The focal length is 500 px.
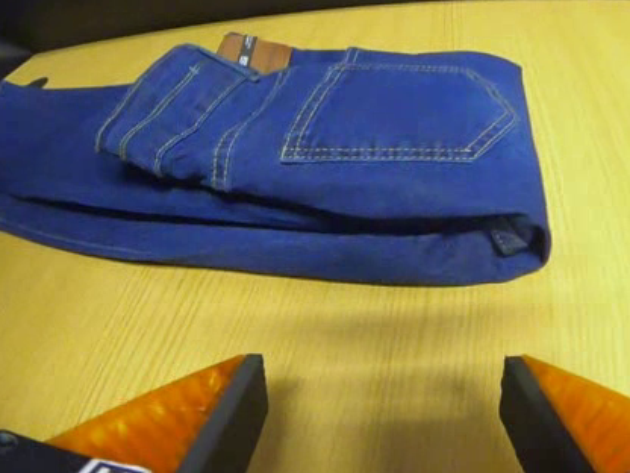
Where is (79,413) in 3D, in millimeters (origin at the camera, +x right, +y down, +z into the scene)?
(-128, 113, 227)

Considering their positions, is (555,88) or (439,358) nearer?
(439,358)

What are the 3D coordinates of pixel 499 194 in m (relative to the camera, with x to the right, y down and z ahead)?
(0.089, -0.021, 0.224)

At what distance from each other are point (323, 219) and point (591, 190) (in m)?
0.16

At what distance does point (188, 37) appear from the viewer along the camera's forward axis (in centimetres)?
54.7

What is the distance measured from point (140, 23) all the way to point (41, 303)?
18.38 inches

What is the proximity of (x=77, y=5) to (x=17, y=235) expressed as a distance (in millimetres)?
414

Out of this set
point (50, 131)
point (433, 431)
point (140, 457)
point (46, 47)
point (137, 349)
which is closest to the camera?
point (140, 457)

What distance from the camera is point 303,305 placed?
0.25 meters

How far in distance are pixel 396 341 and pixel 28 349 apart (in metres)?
0.23

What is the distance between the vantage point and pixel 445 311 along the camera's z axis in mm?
225

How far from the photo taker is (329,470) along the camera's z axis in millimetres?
183

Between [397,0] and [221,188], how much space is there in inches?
14.78

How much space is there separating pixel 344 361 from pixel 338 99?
0.554 feet

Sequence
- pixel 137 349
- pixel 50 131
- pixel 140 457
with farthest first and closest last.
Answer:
1. pixel 50 131
2. pixel 137 349
3. pixel 140 457

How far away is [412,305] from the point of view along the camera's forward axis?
233 millimetres

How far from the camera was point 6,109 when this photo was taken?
1.592 feet

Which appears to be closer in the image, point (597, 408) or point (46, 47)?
point (597, 408)

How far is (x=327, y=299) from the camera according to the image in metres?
0.25

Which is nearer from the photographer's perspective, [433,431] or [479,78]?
[433,431]

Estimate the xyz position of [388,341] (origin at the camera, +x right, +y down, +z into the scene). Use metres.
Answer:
(0.033, 0.057, 0.222)

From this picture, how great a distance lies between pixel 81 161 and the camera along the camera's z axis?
0.37m

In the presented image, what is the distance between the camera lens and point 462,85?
276 millimetres
